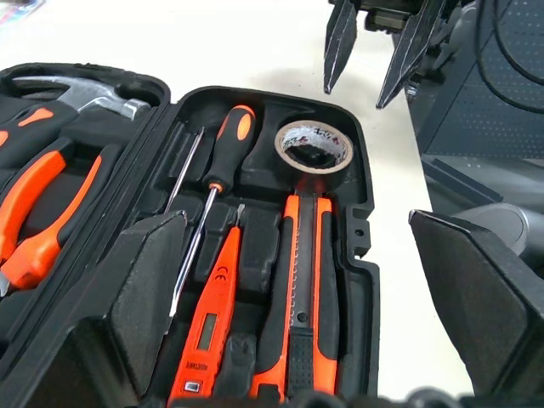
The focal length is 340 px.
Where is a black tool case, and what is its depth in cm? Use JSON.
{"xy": [360, 244], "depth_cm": 18.2}
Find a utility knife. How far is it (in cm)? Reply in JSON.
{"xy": [306, 281], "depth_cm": 17.3}
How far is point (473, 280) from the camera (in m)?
0.072
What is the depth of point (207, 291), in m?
0.164
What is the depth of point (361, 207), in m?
0.198
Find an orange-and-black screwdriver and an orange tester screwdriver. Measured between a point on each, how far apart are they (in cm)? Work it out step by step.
Orange-and-black screwdriver: pixel (229, 152), depth ≈ 22.3 cm
Orange tester screwdriver: pixel (212, 314), depth ≈ 15.7 cm
Offset in the image plane ≈ 8.6 cm
Depth offset = 22.3 − 15.7 = 6.6 cm
Distance = √(offset in the image plane² + depth offset²) = √(8.6² + 6.6²) = 10.8 cm
